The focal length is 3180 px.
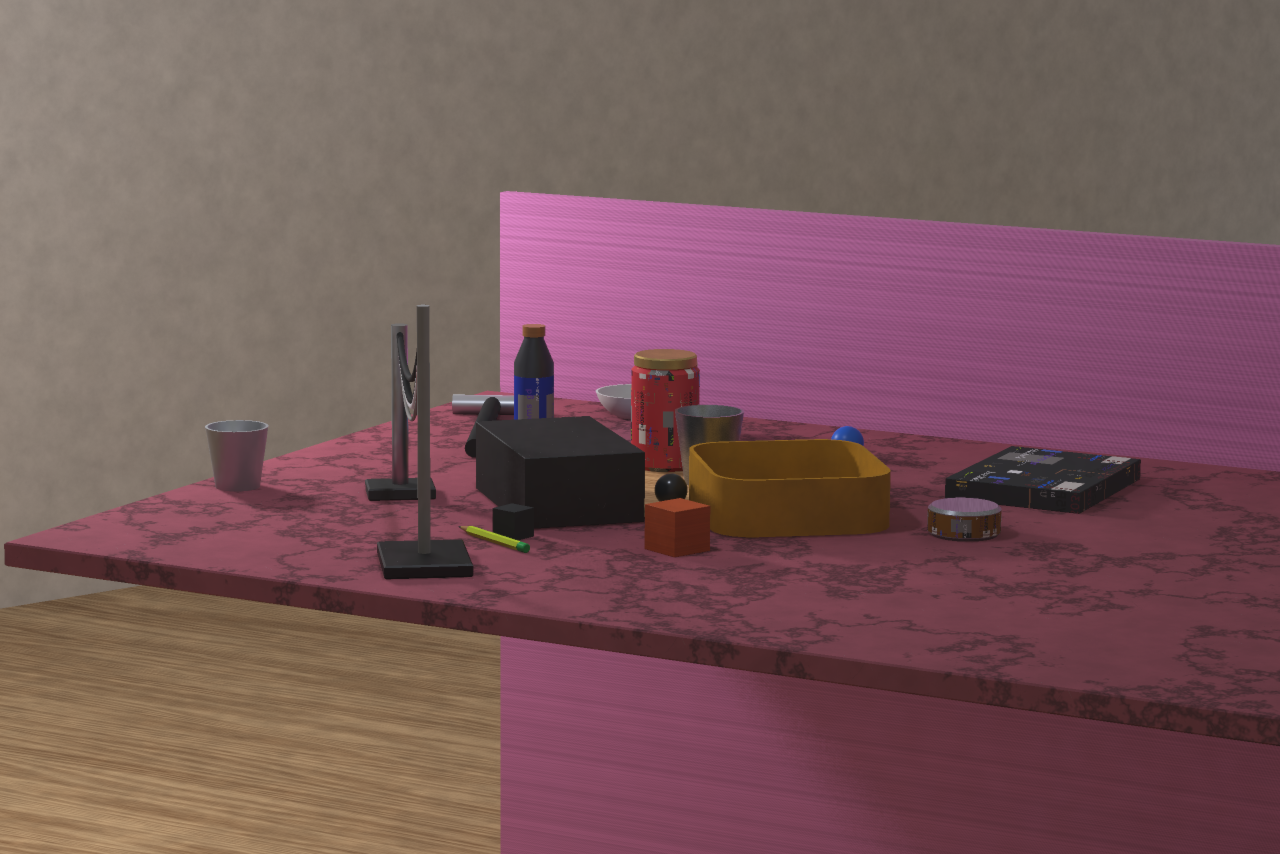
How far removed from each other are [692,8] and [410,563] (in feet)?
13.57

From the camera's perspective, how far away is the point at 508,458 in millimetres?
3751

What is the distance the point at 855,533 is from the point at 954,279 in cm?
70.4

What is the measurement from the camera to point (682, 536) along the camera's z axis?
140.65 inches

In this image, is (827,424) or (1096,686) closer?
(1096,686)

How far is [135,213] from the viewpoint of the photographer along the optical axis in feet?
21.62

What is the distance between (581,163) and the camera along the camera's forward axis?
729.7 centimetres

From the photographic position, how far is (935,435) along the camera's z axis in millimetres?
4334

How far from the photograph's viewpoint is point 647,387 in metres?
4.00

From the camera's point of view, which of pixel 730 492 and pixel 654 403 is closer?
pixel 730 492

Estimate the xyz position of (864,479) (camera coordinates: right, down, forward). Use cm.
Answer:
(25.9, 6.1, 367.2)

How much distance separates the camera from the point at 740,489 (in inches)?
143.84

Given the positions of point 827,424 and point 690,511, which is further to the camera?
point 827,424

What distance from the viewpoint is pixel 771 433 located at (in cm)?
428.1

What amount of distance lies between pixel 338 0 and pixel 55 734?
75.09 inches

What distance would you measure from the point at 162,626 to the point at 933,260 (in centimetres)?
258.5

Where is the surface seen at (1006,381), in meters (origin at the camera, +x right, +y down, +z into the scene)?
(0.492, -0.061, 4.273)
